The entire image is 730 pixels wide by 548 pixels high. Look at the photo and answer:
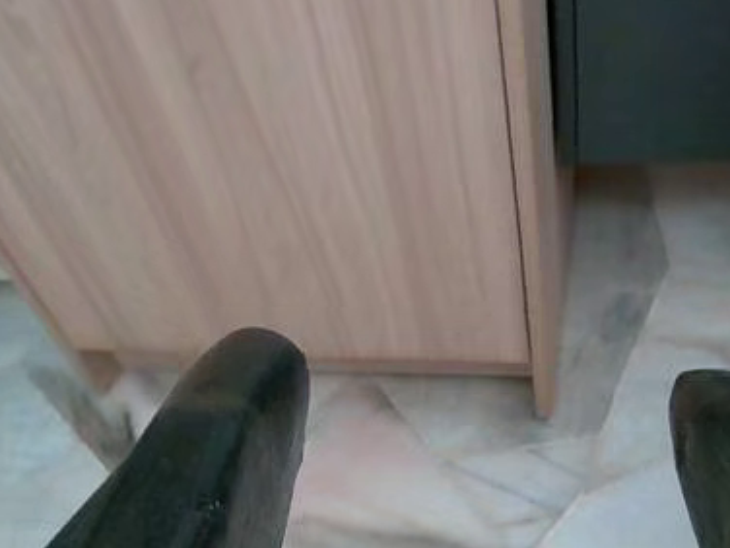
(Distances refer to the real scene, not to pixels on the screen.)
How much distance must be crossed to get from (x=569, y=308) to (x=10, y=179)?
0.614 meters

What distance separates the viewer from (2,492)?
0.908 meters

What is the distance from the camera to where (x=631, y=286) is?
0.950m

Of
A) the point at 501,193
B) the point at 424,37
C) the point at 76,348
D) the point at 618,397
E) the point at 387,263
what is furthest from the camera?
the point at 76,348

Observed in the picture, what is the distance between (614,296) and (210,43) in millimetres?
566

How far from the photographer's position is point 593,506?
73.6 centimetres

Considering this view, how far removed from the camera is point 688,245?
0.984 metres

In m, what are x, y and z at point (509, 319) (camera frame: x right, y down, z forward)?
(0.136, 0.043, 0.738)

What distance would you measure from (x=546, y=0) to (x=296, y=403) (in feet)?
2.191

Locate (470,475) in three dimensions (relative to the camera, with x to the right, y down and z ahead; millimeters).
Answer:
(108, 206, 795)

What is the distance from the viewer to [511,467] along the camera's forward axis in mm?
790

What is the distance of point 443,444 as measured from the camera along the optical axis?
2.725 feet

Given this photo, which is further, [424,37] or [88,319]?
[88,319]

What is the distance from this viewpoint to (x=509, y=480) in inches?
30.64

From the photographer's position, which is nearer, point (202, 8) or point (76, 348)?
point (202, 8)

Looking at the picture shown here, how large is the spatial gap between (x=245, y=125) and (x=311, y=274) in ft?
0.536

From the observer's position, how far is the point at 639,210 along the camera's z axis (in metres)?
1.056

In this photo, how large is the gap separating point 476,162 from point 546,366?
24.8 centimetres

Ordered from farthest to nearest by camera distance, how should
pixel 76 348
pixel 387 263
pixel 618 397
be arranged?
1. pixel 76 348
2. pixel 618 397
3. pixel 387 263

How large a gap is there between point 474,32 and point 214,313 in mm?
417

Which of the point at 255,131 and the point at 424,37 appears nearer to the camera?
the point at 424,37

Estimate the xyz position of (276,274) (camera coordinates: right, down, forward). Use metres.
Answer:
(-0.083, 0.002, 0.773)

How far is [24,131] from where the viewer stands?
2.378ft
